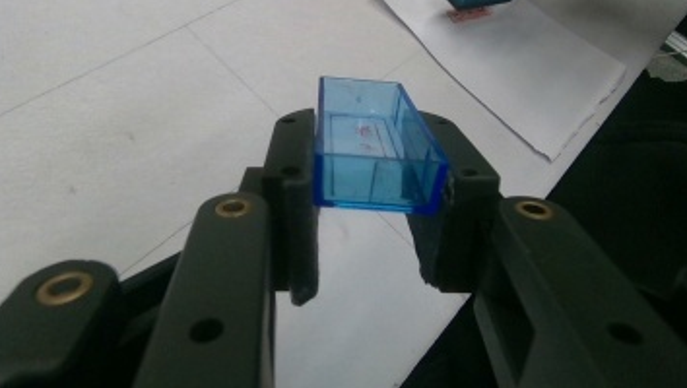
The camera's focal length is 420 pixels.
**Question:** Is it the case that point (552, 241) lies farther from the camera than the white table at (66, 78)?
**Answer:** No

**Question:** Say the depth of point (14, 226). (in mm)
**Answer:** 161 mm

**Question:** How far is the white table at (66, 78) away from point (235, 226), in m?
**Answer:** 0.174 m

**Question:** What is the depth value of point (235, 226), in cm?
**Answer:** 7.4 cm

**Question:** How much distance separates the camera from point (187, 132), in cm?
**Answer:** 19.5 cm

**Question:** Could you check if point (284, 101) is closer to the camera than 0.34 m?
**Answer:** Yes

